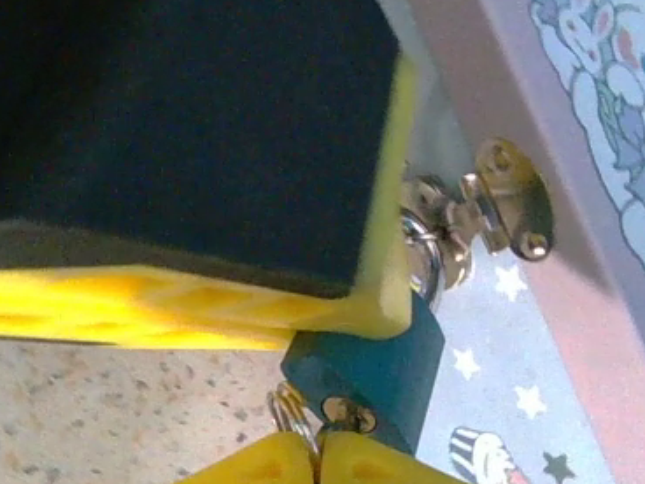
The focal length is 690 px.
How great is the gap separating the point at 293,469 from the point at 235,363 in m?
0.102

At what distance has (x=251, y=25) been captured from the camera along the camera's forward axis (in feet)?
0.211

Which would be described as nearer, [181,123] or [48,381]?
[181,123]

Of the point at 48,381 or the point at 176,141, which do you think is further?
the point at 48,381

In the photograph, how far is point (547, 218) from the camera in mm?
117

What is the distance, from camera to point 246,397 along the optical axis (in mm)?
180

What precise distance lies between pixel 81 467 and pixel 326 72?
0.413 feet

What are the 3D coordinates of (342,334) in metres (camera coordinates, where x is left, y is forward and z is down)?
(-0.003, 0.098, 0.013)

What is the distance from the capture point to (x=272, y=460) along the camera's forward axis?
0.084 m

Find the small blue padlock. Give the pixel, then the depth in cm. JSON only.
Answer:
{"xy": [370, 372], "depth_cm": 9.8}

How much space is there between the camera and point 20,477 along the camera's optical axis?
15.4 cm

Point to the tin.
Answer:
(638, 192)

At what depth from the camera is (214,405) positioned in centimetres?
17.6

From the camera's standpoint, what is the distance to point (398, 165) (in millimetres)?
81

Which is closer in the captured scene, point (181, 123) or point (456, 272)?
point (181, 123)

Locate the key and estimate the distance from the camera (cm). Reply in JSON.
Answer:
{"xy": [346, 414], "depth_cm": 9.9}

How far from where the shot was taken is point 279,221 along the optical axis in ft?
0.205

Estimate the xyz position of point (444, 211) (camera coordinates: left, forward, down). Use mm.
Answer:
(-21, 122, -5)
